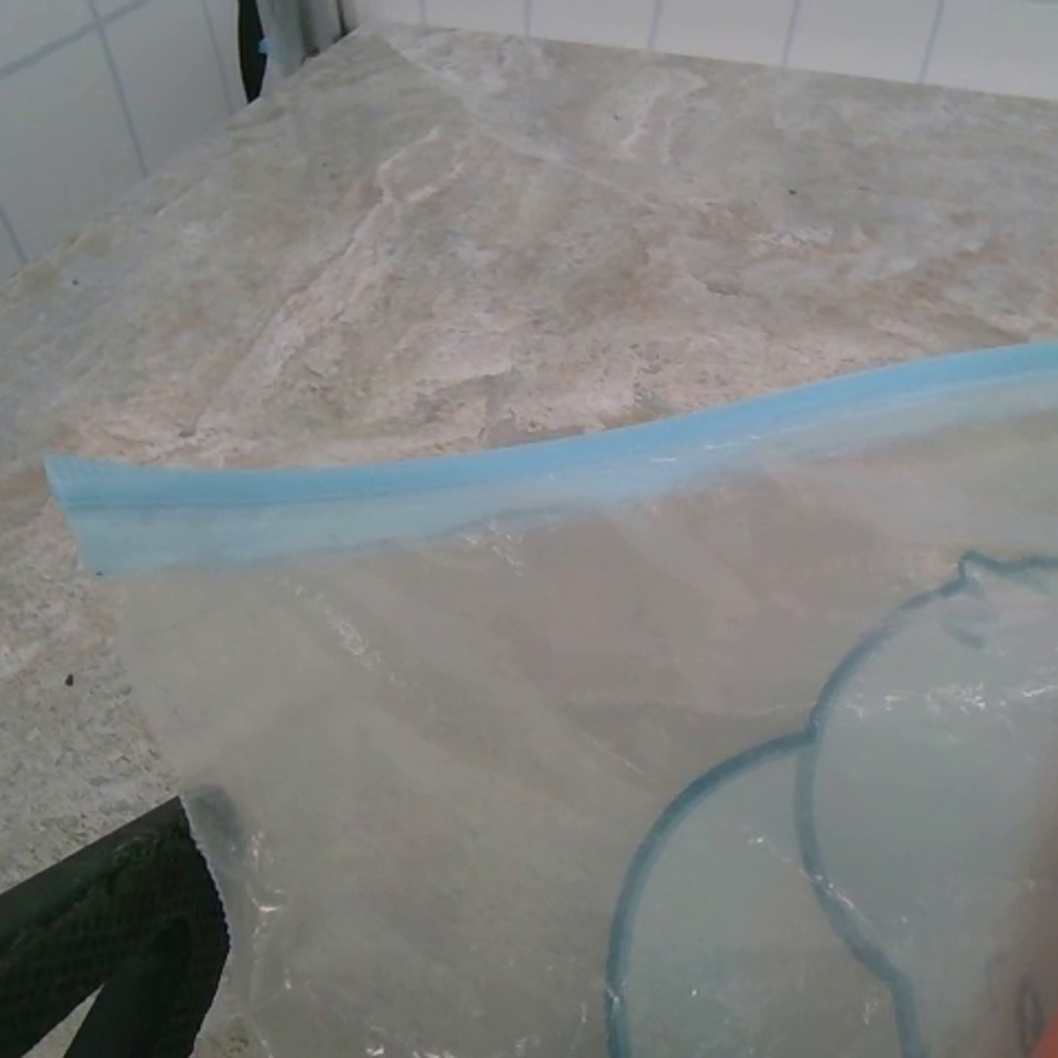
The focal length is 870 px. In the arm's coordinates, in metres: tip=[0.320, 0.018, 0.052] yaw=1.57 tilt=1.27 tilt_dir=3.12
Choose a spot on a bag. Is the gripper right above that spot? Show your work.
Bag: at (605, 706)
Where the gripper would land: (631, 982)
Offset right in the image ≈ -0.005 m
Offset up in the image ≈ 0.049 m
Image right, in the arm's axes = (cos(yaw), sin(yaw)) = (cos(1.57), sin(1.57)) = (0.001, 1.000)
Image up, in the arm's axes = (-sin(yaw), cos(yaw)) = (-1.000, 0.001)
Move = offset right * image right + offset up * image up = -0.005 * (0.001, 1.000) + 0.049 * (-1.000, 0.001) = (-0.049, -0.005) m
Goal = tip + move = (0.320, 0.018) + (-0.049, -0.005) = (0.271, 0.013) m
Length of the move = sqrt((-0.049)^2 + (-0.005)^2) = 0.049 m
Lined up (within 0.02 m)? 0.049 >= 0.02, so no
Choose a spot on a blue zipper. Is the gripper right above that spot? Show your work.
Blue zipper: at (605, 463)
Where the gripper would land: (631, 982)
Offset right in the image ≈ -0.008 m
Offset up in the image ≈ 0.119 m
Image right, in the arm's axes = (cos(yaw), sin(yaw)) = (cos(1.57), sin(1.57)) = (0.001, 1.000)
Image up, in the arm's axes = (-sin(yaw), cos(yaw)) = (-1.000, 0.001)
Move = offset right * image right + offset up * image up = -0.008 * (0.001, 1.000) + 0.119 * (-1.000, 0.001) = (-0.119, -0.008) m
Goal = tip + move = (0.320, 0.018) + (-0.119, -0.008) = (0.201, 0.010) m
Length of the move = sqrt((-0.119)^2 + (-0.008)^2) = 0.119 m
Lined up (within 0.02 m)? 0.119 >= 0.02, so no
